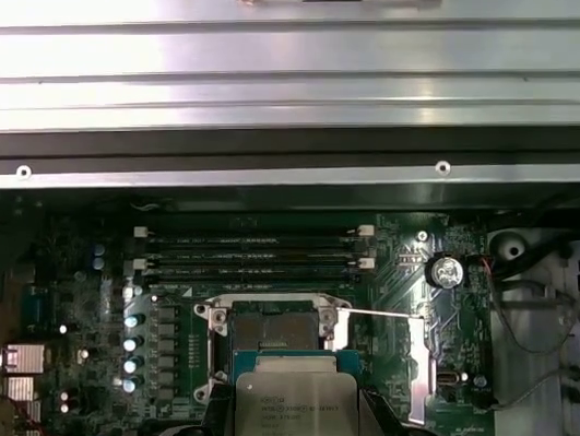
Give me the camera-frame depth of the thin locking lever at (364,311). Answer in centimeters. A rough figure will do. About 28 centimeters.
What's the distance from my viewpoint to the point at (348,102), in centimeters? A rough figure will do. About 32 centimeters.
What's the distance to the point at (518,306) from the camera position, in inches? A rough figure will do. About 12 inches.
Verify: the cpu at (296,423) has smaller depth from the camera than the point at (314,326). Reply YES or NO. YES.
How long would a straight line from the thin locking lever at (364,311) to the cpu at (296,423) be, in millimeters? About 144 millimeters.
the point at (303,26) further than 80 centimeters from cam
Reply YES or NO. NO.
